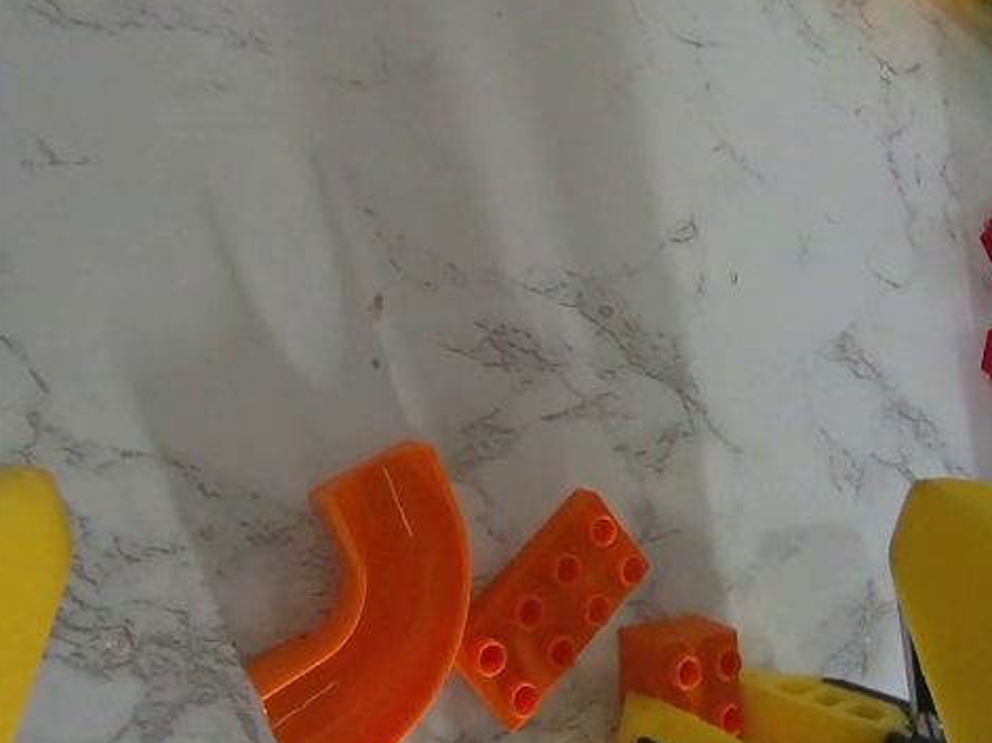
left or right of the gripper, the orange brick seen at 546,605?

The orange brick seen at 546,605? right.

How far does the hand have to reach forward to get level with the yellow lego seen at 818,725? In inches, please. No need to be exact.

That'd be 3 in.

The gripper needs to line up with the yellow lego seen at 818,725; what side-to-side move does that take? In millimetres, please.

I'd say 95 mm right.

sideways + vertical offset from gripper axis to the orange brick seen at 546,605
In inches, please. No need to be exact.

Shift 1 in right and 5 in down.

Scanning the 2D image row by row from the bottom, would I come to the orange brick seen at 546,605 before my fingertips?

Yes.

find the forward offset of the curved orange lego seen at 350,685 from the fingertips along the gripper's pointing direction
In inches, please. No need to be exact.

The curved orange lego seen at 350,685: 2 in.

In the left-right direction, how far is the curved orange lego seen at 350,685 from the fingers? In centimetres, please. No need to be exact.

Approximately 3 cm left.

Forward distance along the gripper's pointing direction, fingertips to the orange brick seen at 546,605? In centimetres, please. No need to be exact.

Close to 9 cm.

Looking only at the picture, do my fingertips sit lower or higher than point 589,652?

The fingertips are higher in the picture.

